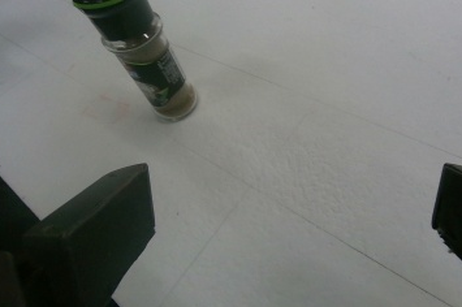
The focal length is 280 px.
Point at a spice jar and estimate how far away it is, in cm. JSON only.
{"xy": [145, 61], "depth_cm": 19.3}
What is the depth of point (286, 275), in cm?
16.8
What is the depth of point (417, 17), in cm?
27.1
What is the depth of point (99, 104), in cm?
27.3
